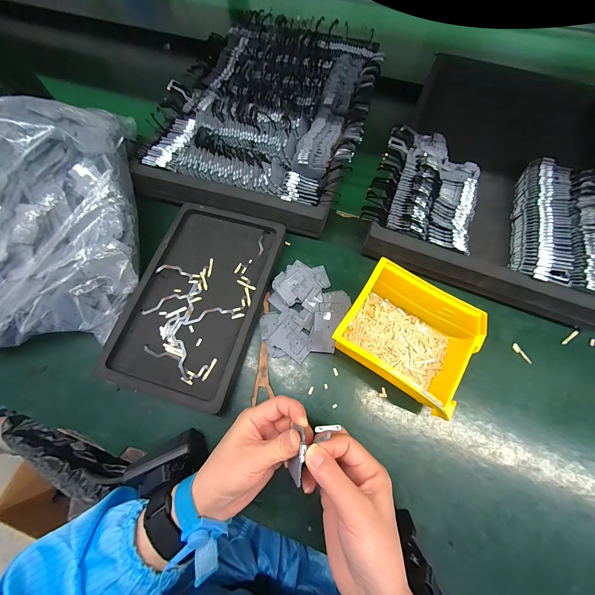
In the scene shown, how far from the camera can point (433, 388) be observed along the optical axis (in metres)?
0.281

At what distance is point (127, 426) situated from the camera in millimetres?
292

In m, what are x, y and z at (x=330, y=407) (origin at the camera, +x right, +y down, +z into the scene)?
(0.038, 0.125, 0.293)

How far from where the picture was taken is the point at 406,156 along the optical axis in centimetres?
36.4

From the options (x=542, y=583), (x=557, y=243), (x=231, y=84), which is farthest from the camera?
(x=231, y=84)

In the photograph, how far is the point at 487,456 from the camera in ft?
0.897

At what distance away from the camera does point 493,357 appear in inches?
12.21

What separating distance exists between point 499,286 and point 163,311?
40.7 centimetres

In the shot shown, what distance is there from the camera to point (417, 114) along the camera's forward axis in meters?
0.436

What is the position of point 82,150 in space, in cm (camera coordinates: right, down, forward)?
(-25.4, -17.3, 30.4)

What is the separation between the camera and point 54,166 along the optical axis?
0.317m

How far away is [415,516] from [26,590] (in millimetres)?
340

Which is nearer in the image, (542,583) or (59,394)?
(542,583)

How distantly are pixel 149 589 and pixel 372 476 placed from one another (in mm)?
207

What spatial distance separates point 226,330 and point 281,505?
0.634ft

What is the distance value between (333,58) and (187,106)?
264mm

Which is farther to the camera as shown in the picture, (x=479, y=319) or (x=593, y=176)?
(x=593, y=176)

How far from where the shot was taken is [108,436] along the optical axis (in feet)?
0.945

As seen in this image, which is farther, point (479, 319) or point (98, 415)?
point (98, 415)

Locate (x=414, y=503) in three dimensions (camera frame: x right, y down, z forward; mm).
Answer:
(118, 207, 260)

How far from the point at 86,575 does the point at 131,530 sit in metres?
0.040

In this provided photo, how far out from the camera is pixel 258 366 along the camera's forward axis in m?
0.310

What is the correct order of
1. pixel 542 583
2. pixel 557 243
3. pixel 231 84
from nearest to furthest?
pixel 542 583, pixel 557 243, pixel 231 84
